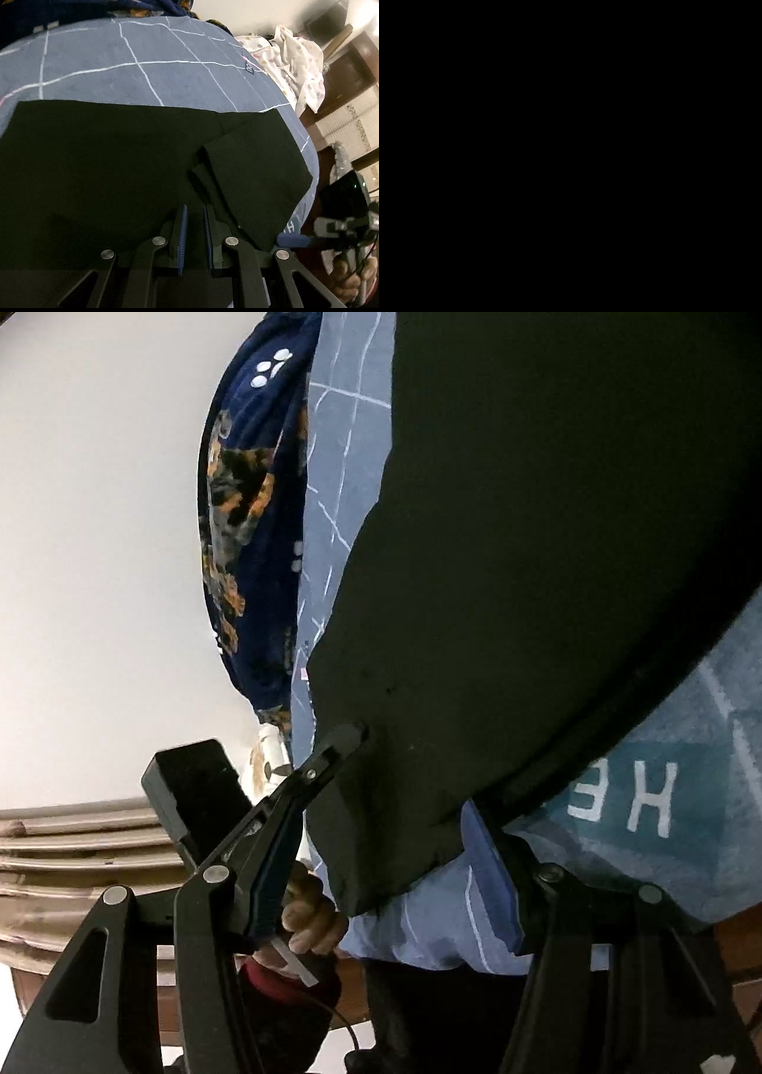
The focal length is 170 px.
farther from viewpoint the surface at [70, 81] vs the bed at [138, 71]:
bed at [138, 71]
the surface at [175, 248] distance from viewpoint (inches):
3
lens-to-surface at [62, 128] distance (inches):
4
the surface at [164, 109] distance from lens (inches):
6
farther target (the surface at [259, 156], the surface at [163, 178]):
surface at [259, 156]
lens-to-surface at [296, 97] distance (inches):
29
